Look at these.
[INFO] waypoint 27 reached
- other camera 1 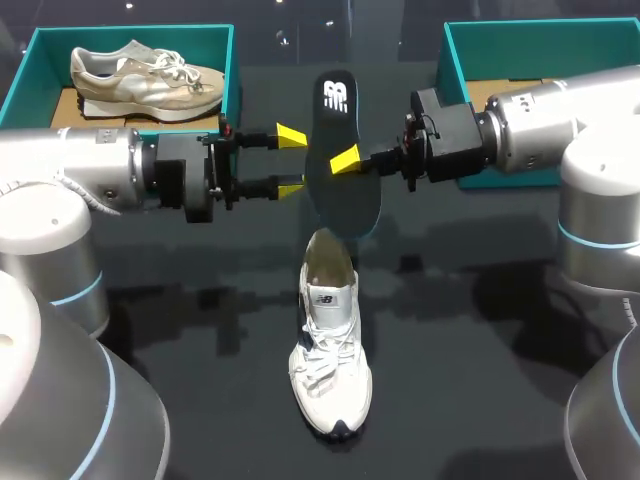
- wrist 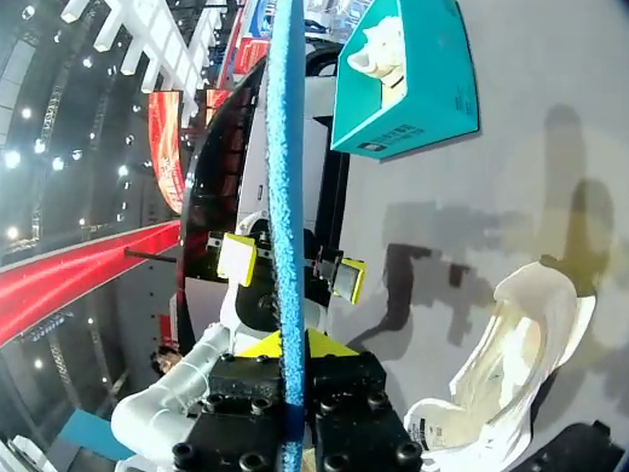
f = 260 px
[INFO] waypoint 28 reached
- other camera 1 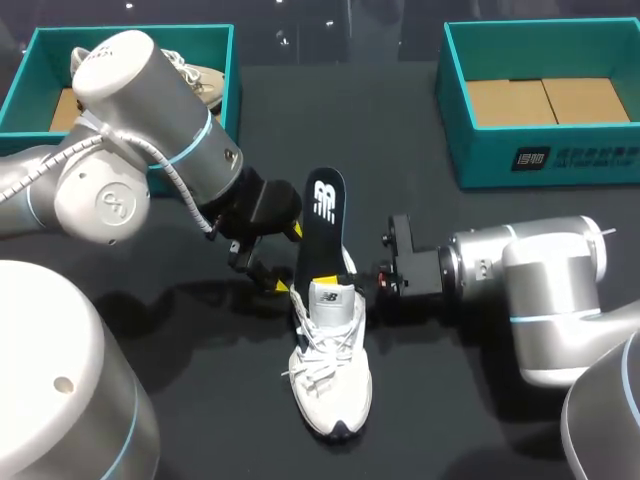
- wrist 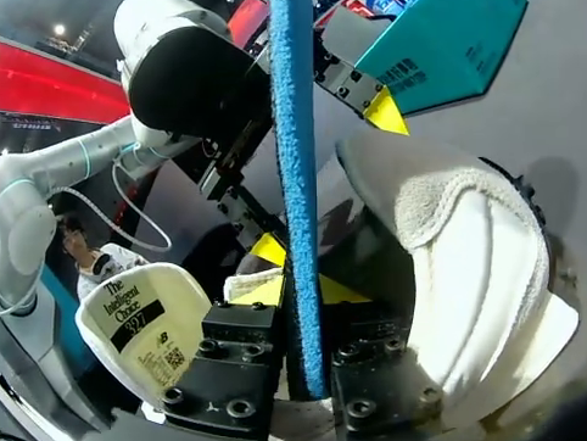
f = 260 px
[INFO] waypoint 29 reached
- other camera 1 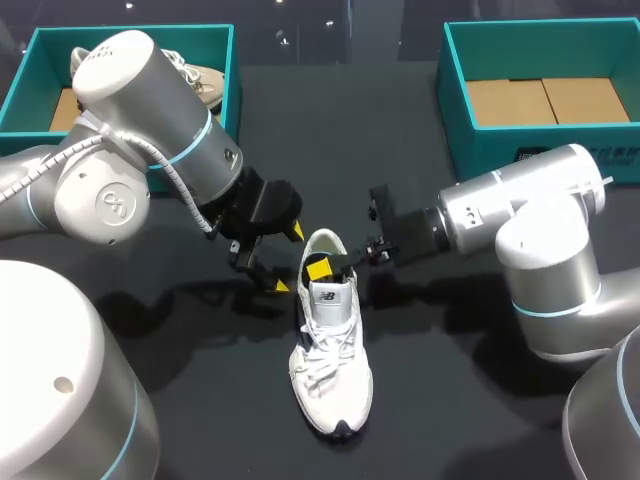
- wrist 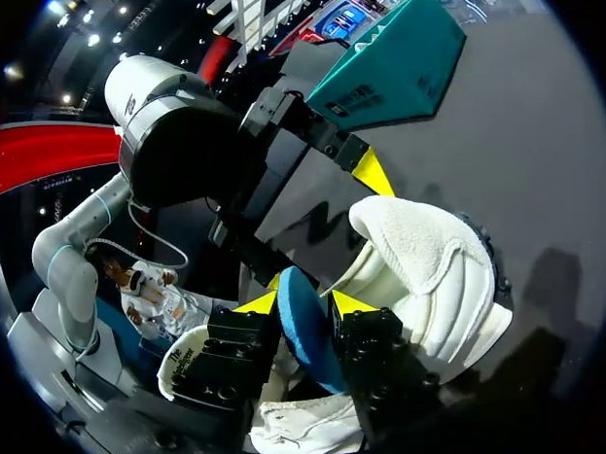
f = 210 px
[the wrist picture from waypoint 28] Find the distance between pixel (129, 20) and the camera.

17 centimetres.

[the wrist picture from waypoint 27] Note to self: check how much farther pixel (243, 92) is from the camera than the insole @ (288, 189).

230 centimetres.

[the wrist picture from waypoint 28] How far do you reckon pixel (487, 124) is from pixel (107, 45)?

658 centimetres.

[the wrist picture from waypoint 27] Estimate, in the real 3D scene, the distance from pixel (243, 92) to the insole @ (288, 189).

286 centimetres.

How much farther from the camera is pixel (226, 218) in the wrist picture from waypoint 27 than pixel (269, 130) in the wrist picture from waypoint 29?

252 centimetres.

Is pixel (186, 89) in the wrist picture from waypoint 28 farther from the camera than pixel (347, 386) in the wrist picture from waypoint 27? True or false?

True.

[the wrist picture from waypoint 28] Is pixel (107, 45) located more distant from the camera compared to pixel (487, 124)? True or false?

True.

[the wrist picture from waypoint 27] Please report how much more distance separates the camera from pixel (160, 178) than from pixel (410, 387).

494 centimetres.

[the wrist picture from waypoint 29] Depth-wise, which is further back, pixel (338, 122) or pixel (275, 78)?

Pixel (275, 78).

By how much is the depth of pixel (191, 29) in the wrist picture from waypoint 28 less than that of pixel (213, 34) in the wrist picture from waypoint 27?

506 centimetres.

